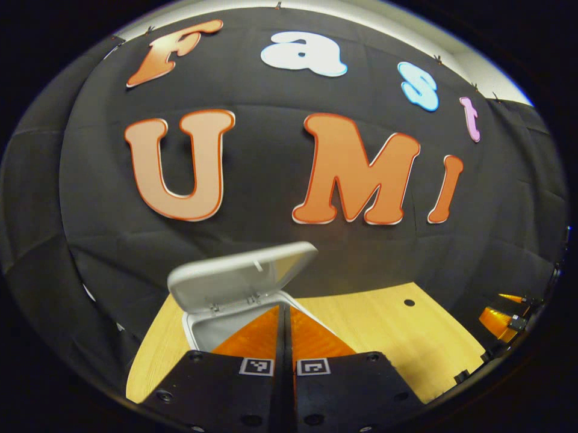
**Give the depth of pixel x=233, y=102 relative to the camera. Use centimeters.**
~35.2cm.

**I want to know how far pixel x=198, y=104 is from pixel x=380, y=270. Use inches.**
~34.0in.

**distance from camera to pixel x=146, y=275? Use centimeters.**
~51.9cm.

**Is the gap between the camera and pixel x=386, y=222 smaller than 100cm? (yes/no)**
Yes.

